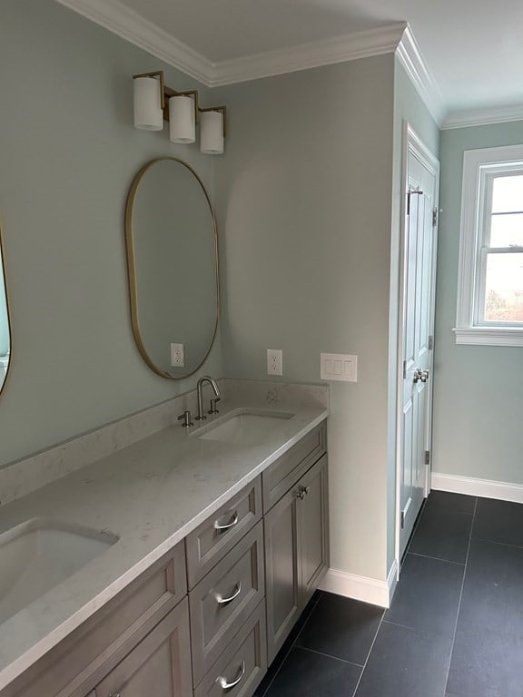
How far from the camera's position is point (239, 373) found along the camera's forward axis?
8.39ft

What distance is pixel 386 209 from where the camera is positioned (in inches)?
84.4

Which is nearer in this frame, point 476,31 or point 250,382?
point 476,31

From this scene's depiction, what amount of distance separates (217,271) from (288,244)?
1.24 feet

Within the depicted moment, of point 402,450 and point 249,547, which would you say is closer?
point 249,547

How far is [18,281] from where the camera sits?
1517mm

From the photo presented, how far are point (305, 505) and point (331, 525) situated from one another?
1.21 feet

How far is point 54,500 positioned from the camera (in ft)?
4.91

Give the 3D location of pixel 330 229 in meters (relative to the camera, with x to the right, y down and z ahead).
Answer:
(0.30, -0.52, 2.25)

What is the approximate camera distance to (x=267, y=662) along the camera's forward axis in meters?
1.87

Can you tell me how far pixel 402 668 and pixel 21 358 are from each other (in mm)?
1810

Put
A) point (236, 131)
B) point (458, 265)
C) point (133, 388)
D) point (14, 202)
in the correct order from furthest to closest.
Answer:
point (458, 265) → point (236, 131) → point (133, 388) → point (14, 202)

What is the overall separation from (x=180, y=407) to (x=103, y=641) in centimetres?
120

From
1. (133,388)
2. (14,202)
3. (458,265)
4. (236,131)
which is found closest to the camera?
(14,202)

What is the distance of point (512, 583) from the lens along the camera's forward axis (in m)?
2.53

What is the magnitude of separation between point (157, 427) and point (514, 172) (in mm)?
2629

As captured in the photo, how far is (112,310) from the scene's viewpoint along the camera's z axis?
6.15 feet

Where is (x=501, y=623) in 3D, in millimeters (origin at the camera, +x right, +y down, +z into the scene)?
(1038, 1191, 2246)

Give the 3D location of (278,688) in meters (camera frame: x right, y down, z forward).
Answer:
(0.06, 1.26, 1.93)

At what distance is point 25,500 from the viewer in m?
1.50

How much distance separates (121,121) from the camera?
6.14 feet

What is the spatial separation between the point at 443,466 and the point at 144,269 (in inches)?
99.3

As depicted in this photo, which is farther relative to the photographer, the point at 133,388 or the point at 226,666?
the point at 133,388
